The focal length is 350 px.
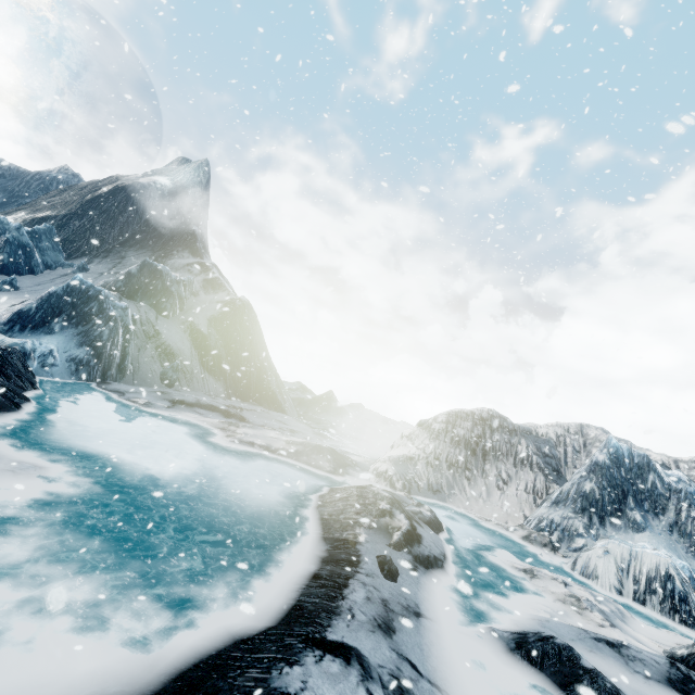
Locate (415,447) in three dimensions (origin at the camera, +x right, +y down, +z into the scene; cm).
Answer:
(374, 554, 1917)

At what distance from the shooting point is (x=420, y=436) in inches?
787

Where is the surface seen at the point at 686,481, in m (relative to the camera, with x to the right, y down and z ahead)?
(16.01, 6.33, 16.39)

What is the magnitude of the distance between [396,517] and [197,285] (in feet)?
119

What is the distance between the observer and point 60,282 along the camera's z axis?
3188cm

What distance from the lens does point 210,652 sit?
3867mm

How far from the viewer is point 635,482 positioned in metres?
15.8

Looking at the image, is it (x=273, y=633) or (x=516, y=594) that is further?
(x=516, y=594)

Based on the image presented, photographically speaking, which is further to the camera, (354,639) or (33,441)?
(33,441)

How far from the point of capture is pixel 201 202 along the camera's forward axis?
54781 millimetres

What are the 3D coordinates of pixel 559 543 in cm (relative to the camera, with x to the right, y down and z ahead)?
(793, 732, 1298)

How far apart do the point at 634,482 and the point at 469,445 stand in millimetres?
7198

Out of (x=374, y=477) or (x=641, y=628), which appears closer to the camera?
(x=641, y=628)

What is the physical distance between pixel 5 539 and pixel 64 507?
53.7 inches

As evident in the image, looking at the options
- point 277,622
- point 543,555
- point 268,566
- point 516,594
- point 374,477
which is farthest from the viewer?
point 374,477

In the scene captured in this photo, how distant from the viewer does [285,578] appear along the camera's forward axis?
19.6ft

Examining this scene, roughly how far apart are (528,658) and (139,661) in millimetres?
5557

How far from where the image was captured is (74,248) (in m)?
37.7

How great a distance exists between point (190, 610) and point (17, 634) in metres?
1.81

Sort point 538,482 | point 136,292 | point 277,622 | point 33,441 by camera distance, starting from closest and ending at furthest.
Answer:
point 277,622
point 33,441
point 538,482
point 136,292

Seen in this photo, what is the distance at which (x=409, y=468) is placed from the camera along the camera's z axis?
17.3 m

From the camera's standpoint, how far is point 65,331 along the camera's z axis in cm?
2103

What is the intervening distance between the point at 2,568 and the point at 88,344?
2022 centimetres
